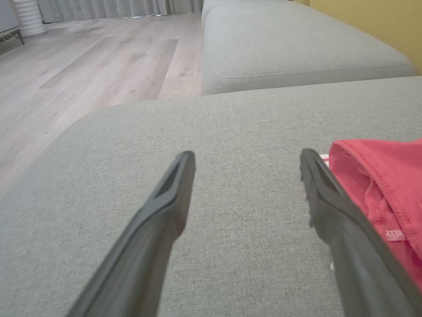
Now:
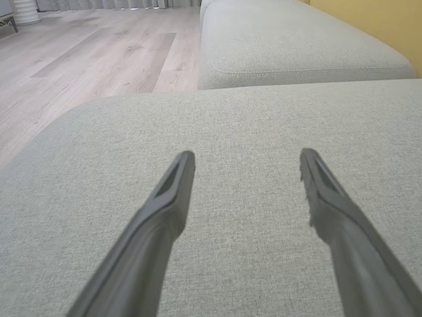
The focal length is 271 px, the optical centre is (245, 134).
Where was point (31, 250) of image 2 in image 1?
[51, 250]
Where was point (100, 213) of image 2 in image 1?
[113, 214]
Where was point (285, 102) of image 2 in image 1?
[284, 104]
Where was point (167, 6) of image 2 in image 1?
[169, 13]
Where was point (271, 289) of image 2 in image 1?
[273, 279]
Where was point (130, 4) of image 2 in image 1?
[132, 13]
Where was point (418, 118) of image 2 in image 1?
[414, 115]
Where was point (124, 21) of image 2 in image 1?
[127, 29]
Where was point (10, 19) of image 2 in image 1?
[17, 31]
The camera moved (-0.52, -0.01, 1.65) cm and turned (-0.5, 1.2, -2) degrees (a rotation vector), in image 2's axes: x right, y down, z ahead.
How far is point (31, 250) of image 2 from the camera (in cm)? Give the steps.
Same point in image 1: (51, 250)
Lens distortion: too large to triangulate
Estimated depth ≈ 21.1 cm
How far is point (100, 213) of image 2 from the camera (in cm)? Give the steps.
Same point in image 1: (113, 214)
Lens distortion: small
Without the rotation = (113, 214) rotated by (0.5, -1.2, 2) degrees = (104, 207)
Shift in y = 207 - 213 = -6 px, too small to triangulate
Estimated depth ≈ 23.8 cm
